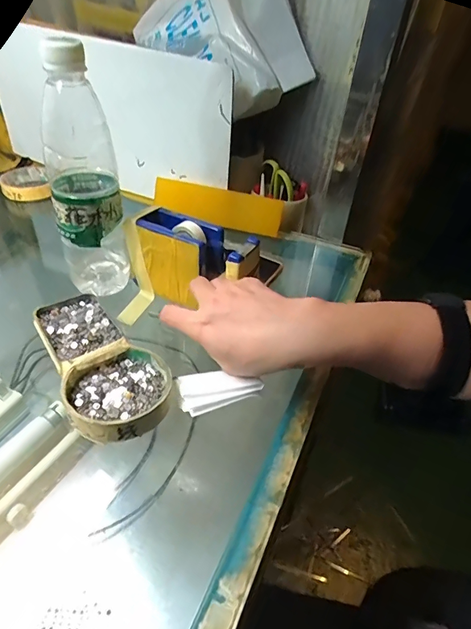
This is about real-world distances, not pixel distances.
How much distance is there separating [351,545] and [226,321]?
97.4 cm

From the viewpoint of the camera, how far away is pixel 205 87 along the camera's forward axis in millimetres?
498

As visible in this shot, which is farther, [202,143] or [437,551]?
[437,551]

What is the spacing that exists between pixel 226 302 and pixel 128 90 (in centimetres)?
40.1

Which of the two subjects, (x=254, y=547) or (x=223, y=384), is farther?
(x=223, y=384)

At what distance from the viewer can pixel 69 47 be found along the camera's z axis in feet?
1.003

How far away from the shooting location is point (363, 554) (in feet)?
3.371

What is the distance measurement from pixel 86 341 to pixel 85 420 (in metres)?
0.100

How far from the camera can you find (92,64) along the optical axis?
55.0 cm

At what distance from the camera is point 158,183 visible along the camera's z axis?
0.593m

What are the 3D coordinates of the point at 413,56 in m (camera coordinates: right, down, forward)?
(0.198, -0.286, 0.453)

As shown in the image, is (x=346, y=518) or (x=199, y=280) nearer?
(x=199, y=280)

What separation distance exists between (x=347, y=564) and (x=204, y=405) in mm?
914

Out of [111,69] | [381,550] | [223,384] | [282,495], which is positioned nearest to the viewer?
[282,495]

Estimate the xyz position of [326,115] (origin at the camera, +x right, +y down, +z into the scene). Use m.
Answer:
(0.123, -0.268, 0.553)

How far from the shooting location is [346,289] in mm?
487

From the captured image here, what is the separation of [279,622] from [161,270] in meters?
0.385

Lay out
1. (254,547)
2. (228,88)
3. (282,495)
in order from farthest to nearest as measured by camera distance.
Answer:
(228,88) → (282,495) → (254,547)

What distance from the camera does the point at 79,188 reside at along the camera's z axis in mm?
422

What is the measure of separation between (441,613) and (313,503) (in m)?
0.671

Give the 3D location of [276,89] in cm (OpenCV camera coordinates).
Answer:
(5.2, -28.8, 52.4)

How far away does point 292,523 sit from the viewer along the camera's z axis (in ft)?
3.429

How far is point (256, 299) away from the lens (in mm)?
317
